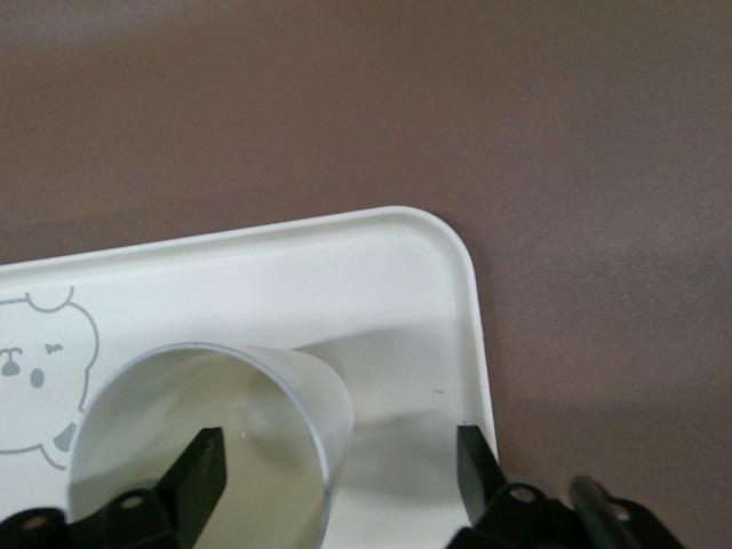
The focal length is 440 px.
### need to line up on the white cup located at x=263, y=440, how much each way
left 3.7 centimetres, down 1.9 centimetres

### what in-plane offset gets the end effector aligned with the grey bear drawing located at x=40, y=366 in the wrist cam view
left 15.5 centimetres, up 0.7 centimetres

### Where is the cream tray located at x=389, y=275 left-right relative to the gripper fingers, and how far?
right 2.0 centimetres

### Is it an upward or downward move in the gripper's image to point at the cream tray located at x=389, y=275?
up

### How far does the hand have to reach forward to get level with the grey bear drawing located at x=40, y=366?
6.2 centimetres

### What distance is the white cup located at x=263, y=440 from the camera at?
20.0 centimetres

